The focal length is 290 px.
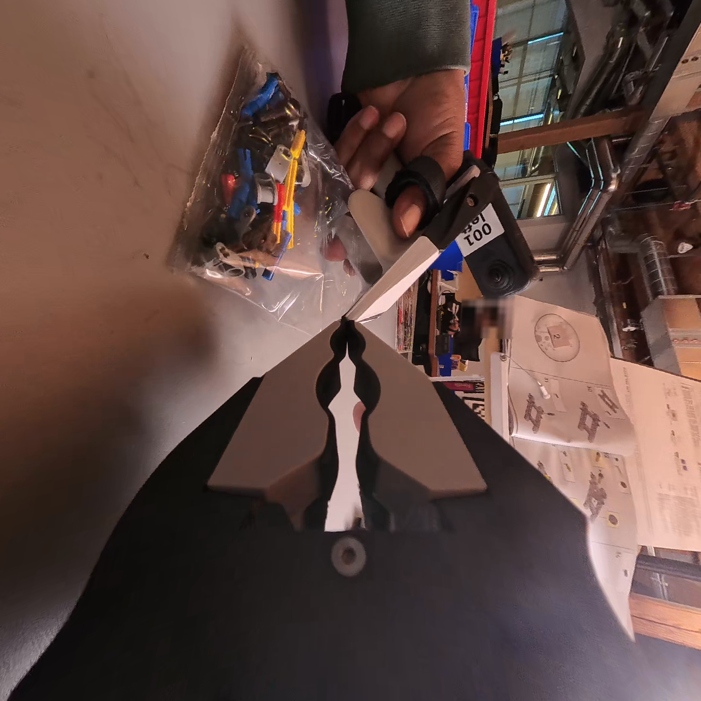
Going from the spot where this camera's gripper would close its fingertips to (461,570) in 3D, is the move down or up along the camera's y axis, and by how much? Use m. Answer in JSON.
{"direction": "down", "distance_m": 0.050}

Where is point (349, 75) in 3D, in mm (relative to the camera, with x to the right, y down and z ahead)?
(-1, -182, 194)

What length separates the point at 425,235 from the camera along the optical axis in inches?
6.41

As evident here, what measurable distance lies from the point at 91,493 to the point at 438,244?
6.88 inches

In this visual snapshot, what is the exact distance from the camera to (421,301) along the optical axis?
2012 millimetres

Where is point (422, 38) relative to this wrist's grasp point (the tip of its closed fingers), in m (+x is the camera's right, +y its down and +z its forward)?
(0.042, -0.170, 0.021)

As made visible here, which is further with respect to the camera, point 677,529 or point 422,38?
point 677,529

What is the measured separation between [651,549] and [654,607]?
843mm

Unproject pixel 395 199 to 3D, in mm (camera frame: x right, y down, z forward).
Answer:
(26, -88, 172)

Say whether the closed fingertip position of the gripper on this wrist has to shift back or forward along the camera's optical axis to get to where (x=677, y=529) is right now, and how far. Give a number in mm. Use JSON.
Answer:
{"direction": "forward", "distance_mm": 291}

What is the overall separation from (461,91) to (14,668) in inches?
11.84

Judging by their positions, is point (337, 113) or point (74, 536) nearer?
point (74, 536)

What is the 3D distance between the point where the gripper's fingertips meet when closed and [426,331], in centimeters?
184.0

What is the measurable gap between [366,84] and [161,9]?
13.5 cm

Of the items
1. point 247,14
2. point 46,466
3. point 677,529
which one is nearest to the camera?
point 46,466

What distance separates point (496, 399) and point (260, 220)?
436 millimetres

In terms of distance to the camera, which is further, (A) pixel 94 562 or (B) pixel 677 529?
(B) pixel 677 529

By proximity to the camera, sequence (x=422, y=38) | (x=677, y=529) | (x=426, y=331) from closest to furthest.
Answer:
(x=422, y=38) < (x=677, y=529) < (x=426, y=331)

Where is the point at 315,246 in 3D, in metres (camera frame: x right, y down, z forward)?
(-0.018, -0.056, 0.157)

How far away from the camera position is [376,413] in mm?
83

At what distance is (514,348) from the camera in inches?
18.74

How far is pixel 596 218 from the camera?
150.63 inches

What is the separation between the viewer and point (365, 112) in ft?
0.582

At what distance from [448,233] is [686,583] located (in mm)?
3525

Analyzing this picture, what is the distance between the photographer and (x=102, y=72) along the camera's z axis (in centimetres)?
7.9

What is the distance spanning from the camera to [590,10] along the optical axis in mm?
4365

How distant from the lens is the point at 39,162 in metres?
0.067
